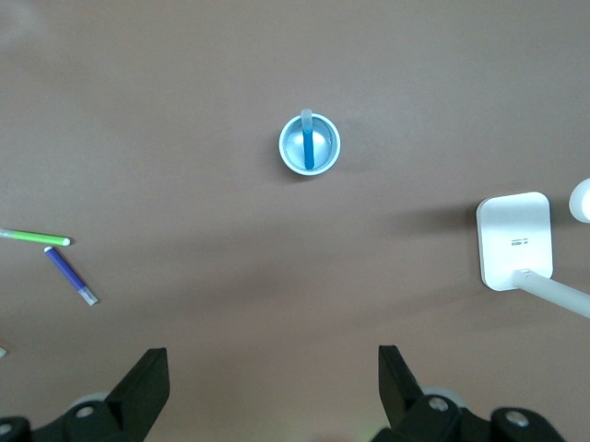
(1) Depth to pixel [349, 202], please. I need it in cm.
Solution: It's roughly 63.6cm from the lens.
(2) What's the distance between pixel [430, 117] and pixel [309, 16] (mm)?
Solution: Somewhere around 266mm.
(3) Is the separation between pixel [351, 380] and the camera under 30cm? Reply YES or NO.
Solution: NO
